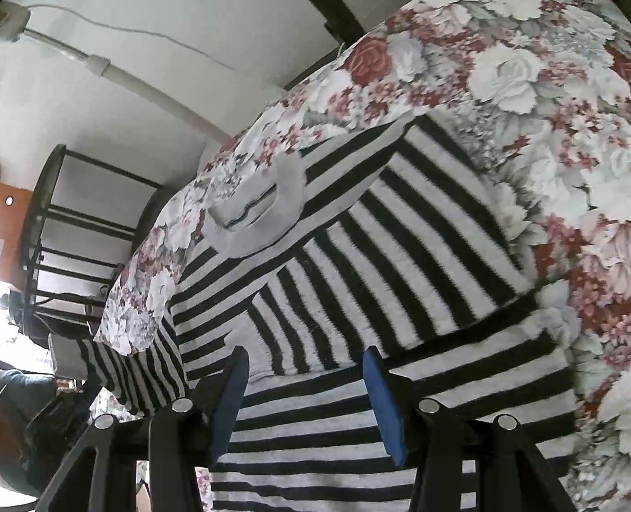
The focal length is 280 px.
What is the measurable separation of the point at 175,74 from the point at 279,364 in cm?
62.8

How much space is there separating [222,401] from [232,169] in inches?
13.33

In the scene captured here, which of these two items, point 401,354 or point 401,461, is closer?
point 401,461

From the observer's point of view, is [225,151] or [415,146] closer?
[415,146]

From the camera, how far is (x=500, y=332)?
147 millimetres

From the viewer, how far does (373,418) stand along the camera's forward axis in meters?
0.185

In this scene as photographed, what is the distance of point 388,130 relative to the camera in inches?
9.22

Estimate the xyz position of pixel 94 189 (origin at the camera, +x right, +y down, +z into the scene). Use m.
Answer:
(-0.717, -0.242, 0.690)

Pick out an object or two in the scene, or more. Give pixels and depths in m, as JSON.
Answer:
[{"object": "white pipe", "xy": [157, 98], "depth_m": 0.431}, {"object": "black-and-white striped knitted sweater", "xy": [351, 264], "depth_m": 0.231}]

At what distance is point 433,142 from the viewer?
0.615 feet

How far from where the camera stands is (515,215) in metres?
0.160

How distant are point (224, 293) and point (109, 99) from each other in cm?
65.0

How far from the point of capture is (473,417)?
0.140 m

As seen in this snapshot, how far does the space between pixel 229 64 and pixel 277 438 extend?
0.734 m

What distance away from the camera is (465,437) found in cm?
5.9

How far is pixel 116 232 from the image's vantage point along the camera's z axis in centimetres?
86.4

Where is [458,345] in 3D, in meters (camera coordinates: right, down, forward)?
(0.097, 0.058, 0.163)

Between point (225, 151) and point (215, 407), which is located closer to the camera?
point (215, 407)
